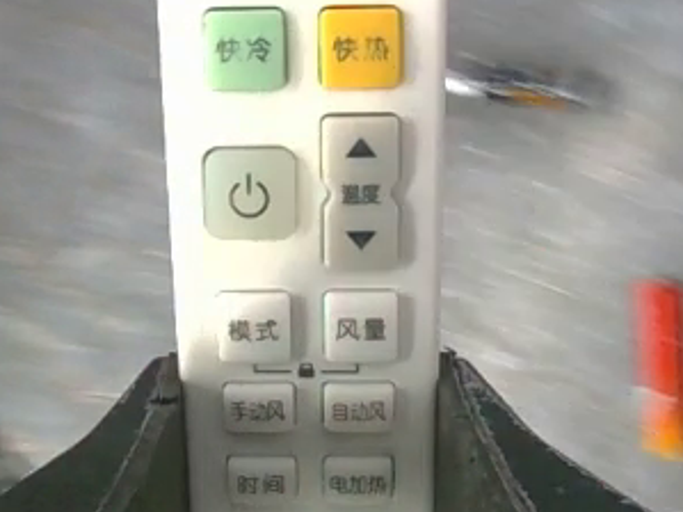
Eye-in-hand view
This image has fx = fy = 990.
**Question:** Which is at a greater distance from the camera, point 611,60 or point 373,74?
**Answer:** point 611,60

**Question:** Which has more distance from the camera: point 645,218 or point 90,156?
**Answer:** point 90,156

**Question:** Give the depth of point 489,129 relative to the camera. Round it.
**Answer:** 27 centimetres

